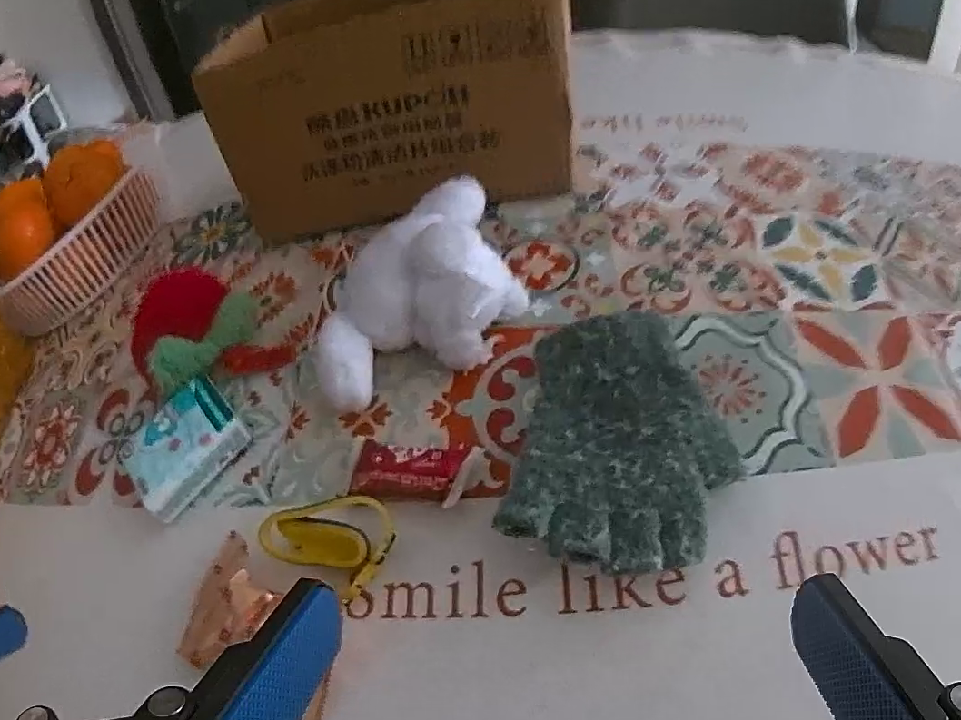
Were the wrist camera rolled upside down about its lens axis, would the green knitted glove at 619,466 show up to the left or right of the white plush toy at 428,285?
Left.

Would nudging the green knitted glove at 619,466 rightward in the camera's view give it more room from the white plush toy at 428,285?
Yes.

